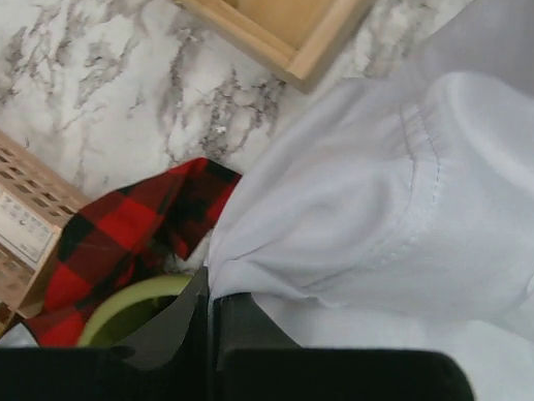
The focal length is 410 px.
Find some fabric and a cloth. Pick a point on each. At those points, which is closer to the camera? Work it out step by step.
Fabric: pixel (114, 245), depth ≈ 32.2 cm
Cloth: pixel (398, 222), depth ≈ 12.6 cm
Compare the depths: 12.6 < 32.2
Closer: cloth
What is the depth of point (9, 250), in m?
0.385
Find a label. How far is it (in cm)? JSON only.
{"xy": [20, 229], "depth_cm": 38.0}
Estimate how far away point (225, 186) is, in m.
0.358
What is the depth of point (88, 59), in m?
0.394
